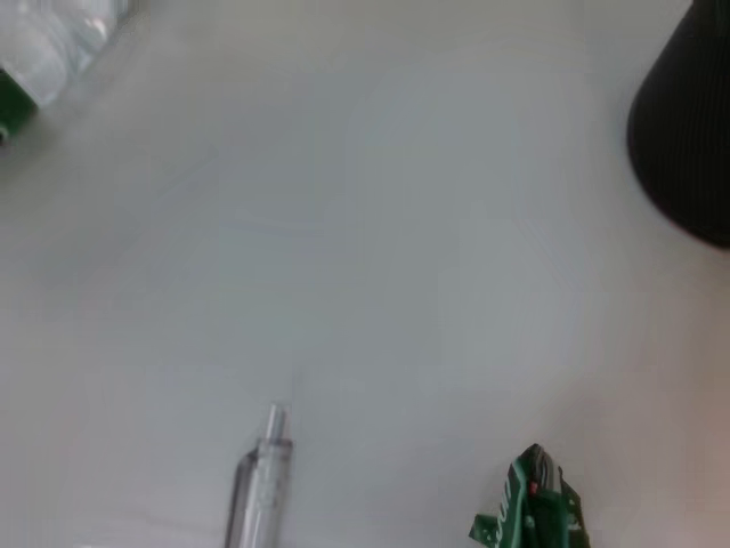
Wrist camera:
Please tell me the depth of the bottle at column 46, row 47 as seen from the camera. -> 26.2 cm
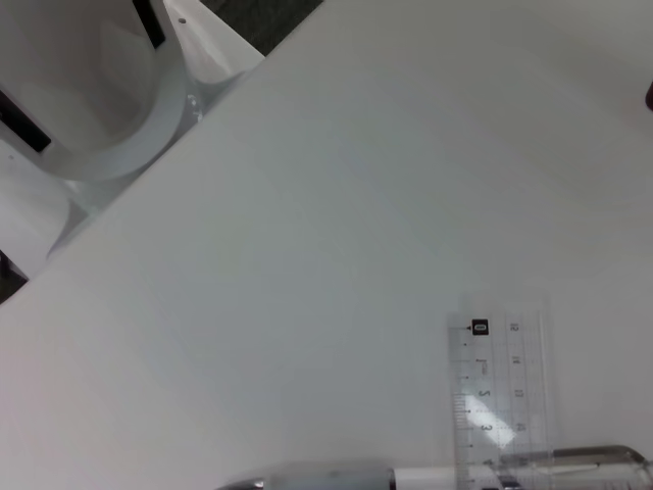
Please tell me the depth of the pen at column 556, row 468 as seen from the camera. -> 19.5 cm
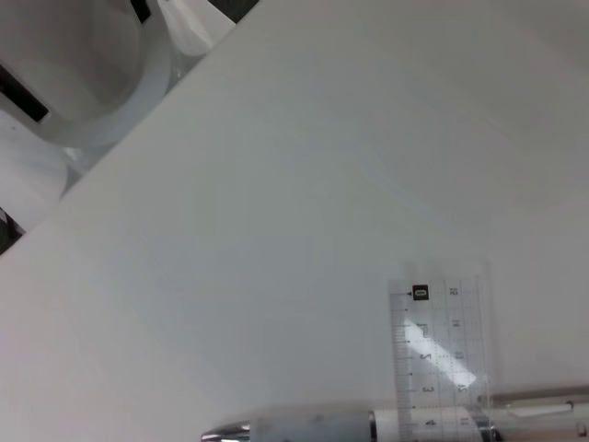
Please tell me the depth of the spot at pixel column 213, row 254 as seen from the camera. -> 19.8 cm
